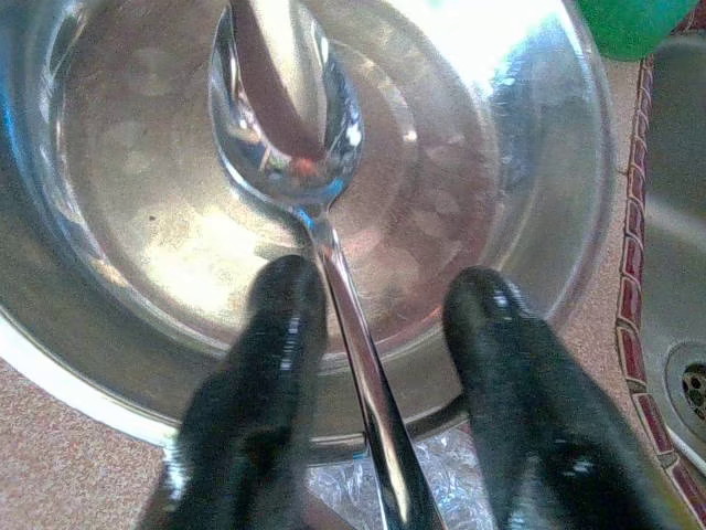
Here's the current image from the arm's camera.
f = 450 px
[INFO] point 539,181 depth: 6 in.
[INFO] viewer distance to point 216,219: 5 in.
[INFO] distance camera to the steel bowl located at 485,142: 6 in.
